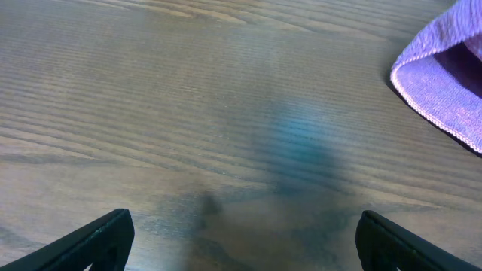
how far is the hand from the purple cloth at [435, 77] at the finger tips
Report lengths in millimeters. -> approximately 256 mm
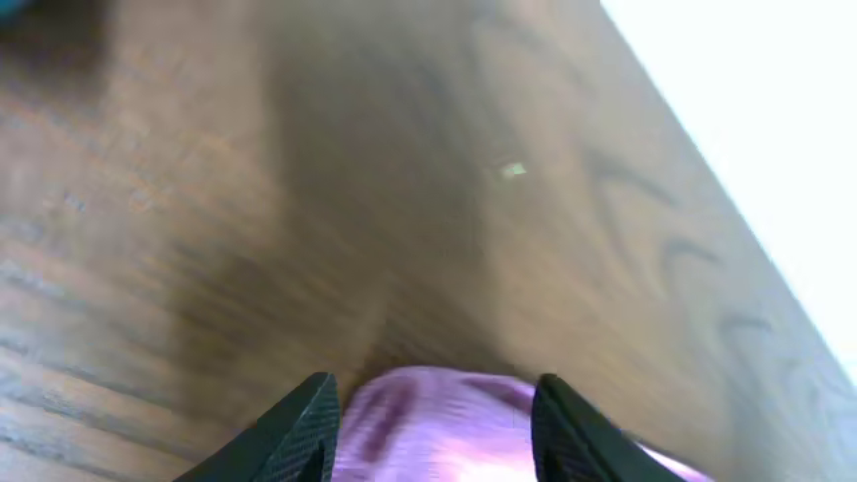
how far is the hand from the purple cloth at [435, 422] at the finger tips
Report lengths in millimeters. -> approximately 77 mm
